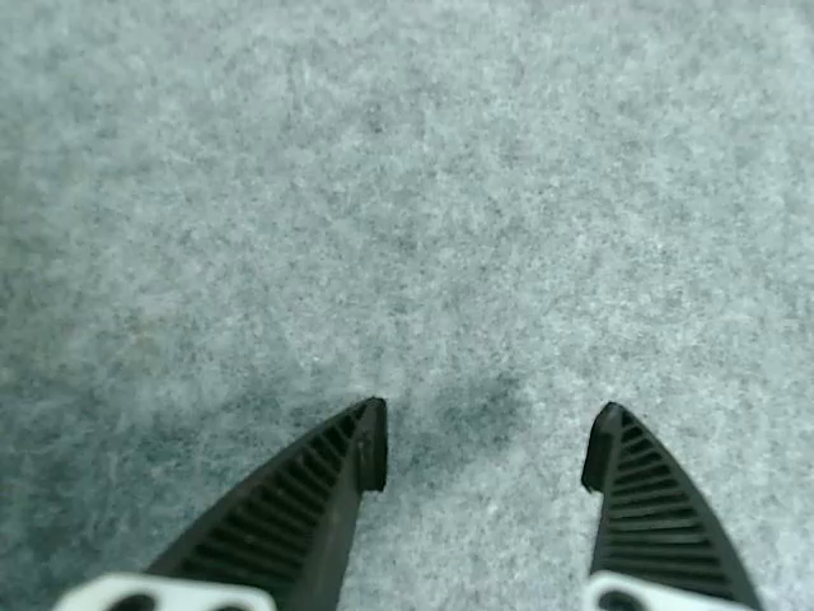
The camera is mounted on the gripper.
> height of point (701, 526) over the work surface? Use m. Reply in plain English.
It's 0.059 metres up.
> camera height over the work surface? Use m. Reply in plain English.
It's 0.140 metres up.
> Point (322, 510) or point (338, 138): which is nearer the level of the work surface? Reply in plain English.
Point (338, 138) is lower.
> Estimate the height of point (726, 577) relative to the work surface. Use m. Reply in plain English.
It's 0.066 metres up.
